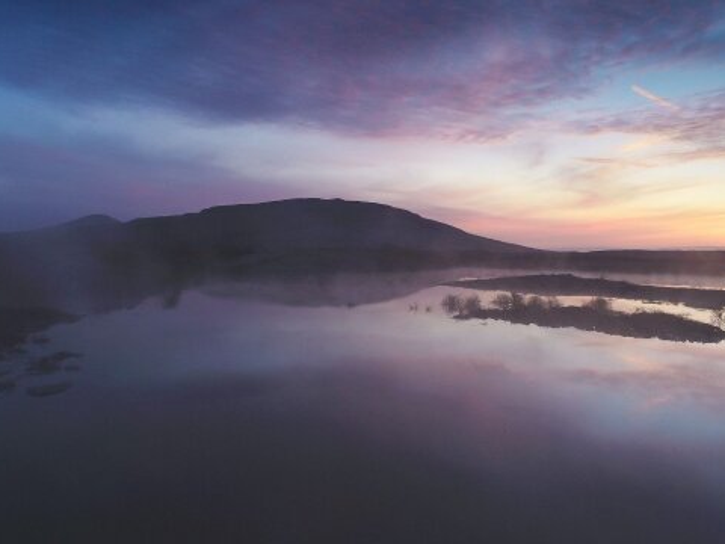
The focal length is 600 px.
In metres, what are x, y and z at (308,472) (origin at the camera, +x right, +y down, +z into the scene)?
(-0.80, 3.01, 9.18)

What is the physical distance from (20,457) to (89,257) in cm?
6115

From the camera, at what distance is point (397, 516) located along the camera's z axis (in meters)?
7.73

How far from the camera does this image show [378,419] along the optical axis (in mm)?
11756

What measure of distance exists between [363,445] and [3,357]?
38.3 ft

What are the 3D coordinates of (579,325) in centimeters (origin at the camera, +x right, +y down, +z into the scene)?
(842, 209, 2296)

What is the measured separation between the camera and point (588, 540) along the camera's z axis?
705 cm

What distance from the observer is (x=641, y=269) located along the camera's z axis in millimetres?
65466

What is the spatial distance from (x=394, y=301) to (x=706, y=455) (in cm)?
2416

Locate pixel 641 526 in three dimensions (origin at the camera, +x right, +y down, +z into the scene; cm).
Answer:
(348, 318, 733)

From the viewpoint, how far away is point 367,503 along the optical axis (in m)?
8.08

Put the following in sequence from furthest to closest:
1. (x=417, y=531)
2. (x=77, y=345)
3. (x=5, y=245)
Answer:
(x=5, y=245)
(x=77, y=345)
(x=417, y=531)

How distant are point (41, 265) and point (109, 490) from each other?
162ft

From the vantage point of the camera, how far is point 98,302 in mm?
30852

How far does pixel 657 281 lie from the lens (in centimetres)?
4443

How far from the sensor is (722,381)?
46.6ft

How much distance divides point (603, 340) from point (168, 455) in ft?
49.2

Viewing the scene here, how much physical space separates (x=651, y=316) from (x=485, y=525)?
19.0 m

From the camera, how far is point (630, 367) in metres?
15.8

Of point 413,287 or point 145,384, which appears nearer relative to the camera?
point 145,384

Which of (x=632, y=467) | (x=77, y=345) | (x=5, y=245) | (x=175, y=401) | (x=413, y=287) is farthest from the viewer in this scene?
(x=5, y=245)

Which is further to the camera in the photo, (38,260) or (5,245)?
(5,245)
